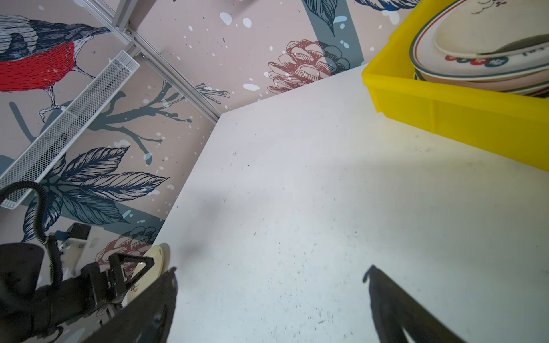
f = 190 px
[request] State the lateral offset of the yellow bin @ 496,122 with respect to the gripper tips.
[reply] 231 mm to the right, roughly.
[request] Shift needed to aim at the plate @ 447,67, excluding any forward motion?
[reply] That's 220 mm to the right and 87 mm up.
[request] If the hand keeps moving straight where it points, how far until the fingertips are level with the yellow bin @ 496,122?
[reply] Around 139 mm to go.
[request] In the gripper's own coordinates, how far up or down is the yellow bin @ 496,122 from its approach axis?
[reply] Approximately 39 mm up.
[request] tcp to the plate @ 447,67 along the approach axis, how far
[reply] About 212 mm along the axis.
